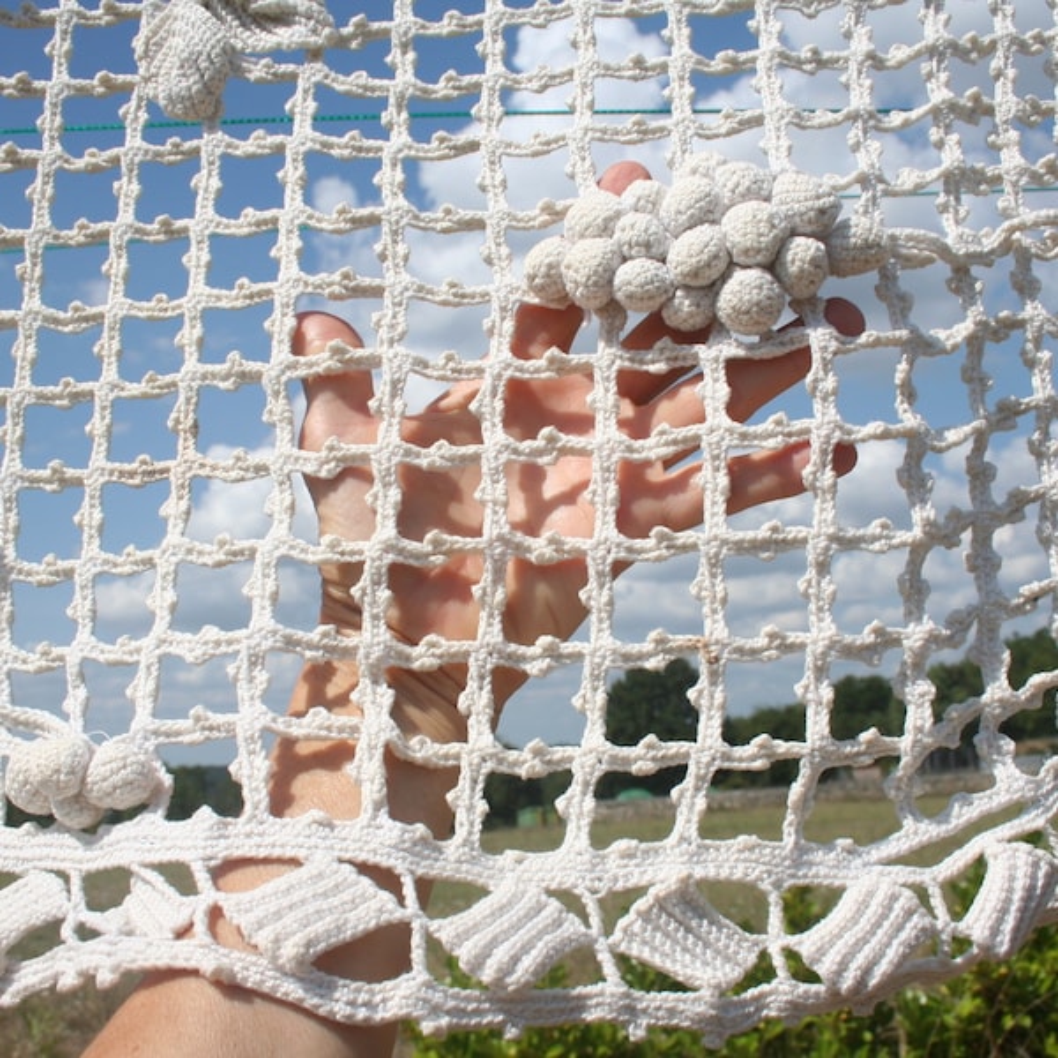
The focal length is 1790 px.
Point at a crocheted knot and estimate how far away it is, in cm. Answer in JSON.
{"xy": [706, 245], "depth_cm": 57.9}
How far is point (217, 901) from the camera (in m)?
0.54
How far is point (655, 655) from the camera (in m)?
0.58
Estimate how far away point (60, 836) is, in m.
0.57
